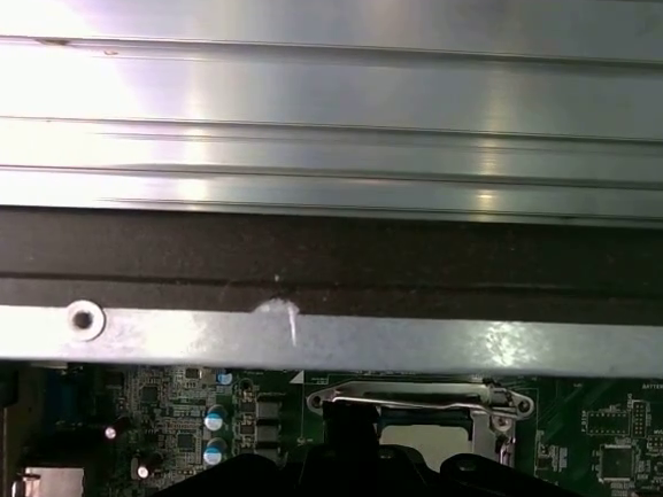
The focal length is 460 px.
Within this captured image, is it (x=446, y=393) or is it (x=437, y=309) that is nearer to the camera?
(x=437, y=309)

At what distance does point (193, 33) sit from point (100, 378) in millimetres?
170

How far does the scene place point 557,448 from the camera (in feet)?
0.687

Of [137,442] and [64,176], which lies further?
[64,176]

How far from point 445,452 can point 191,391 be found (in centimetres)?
11.5

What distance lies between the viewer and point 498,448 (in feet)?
0.661

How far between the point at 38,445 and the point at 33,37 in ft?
0.619

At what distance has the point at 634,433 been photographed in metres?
0.211

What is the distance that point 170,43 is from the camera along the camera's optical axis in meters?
0.222

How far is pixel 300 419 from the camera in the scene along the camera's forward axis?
0.203m

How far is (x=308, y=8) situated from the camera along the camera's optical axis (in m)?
0.225

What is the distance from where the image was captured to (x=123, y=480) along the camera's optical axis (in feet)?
0.657

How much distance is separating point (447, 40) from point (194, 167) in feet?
0.467

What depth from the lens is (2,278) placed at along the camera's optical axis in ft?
0.173

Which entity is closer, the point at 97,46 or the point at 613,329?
the point at 613,329

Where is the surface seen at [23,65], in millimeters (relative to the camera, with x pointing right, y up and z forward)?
(-151, 89, 216)

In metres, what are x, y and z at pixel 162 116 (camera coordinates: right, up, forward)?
(-0.084, 0.065, 0.222)

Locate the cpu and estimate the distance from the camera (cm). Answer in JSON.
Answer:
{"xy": [424, 434], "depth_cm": 19.8}
